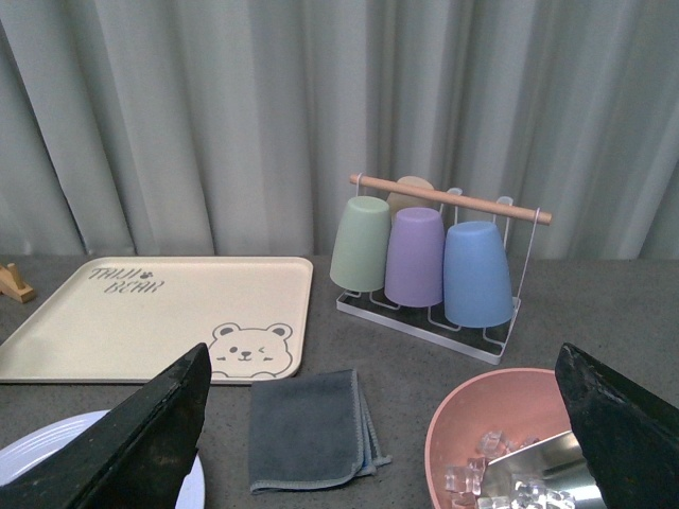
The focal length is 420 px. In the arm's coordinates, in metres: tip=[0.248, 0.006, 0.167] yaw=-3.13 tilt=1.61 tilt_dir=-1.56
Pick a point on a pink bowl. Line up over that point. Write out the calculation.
Pink bowl: pixel (456, 425)
Spot straight below the gripper: below the picture
Gap right in the picture ≈ 0.086 m
Gap up in the picture ≈ 0.177 m
Picture right, in the arm's axes = (cos(yaw), sin(yaw)) = (cos(-3.13), sin(-3.13)) = (-1.000, -0.012)
Picture up, in the arm's axes = (-sin(yaw), cos(yaw)) = (0.012, -1.000)
Move = gap right × picture right + gap up × picture up = 0.086 × (-1.000, -0.012) + 0.177 × (0.012, -1.000) = (-0.084, -0.178) m
New position = tip + move = (0.248, 0.006) + (-0.084, -0.178) = (0.164, -0.172) m
Distance to move = √((-0.084)² + (-0.178)²) = 0.197 m
Lined up to begin with (within 0.02 m)? 0.197 ≥ 0.02, so no
